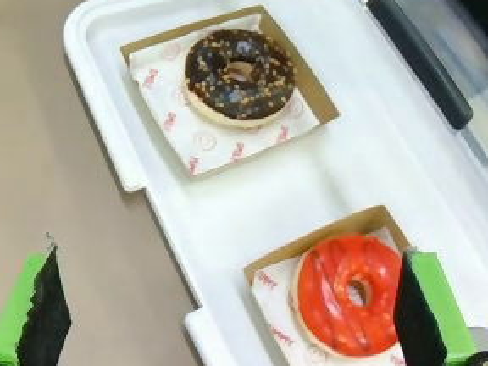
Compared to the red-glazed donut at pixel (343, 268), is the chocolate donut at pixel (241, 75) more to the left or to the right in this photo?
=> Left.
Does the chocolate donut at pixel (241, 75) have a width larger than 20 cm?
=> No.
Toward the red-glazed donut at pixel (343, 268), does the chocolate donut at pixel (241, 75) need to move up or down in the image?
=> Down.
